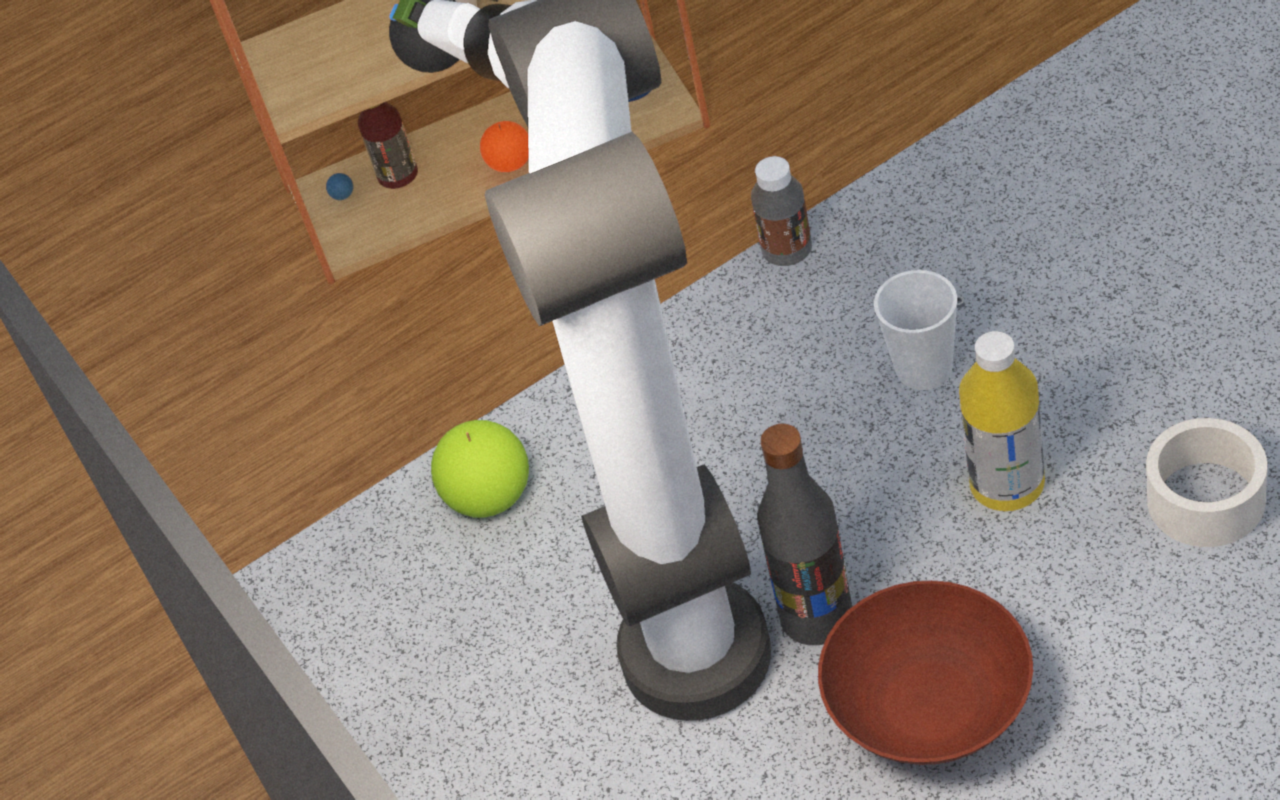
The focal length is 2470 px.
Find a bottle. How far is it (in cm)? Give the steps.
Pixel: (800, 542)
Edge pixels: (762, 542), (837, 526)
Size in pixels = √((837 - 762)² + (542 - 526)²) = 77 px
Real size ≈ 5.9 cm
Depth = focal length × real size / size in pixels = 2470 × 5.9 / 77 = 189.3 cm
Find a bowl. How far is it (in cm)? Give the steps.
Pixel: (925, 672)
Edge pixels: (818, 672), (1032, 672)
Size in pixels = 1032 - 818 = 214 px
Real size ≈ 16.4 cm
Depth = focal length × real size / size in pixels = 2470 × 16.4 / 214 = 189.3 cm
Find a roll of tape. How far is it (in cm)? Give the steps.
Pixel: (1213, 450)
Edge pixels: (1206, 418), (1206, 546)
Size in pixels = 546 - 418 = 128 px
Real size ≈ 10.5 cm
Depth = focal length × real size / size in pixels = 2470 × 10.5 / 128 = 202.6 cm
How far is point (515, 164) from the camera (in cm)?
354.0
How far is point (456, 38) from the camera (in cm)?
192.0
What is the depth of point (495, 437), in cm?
208.1
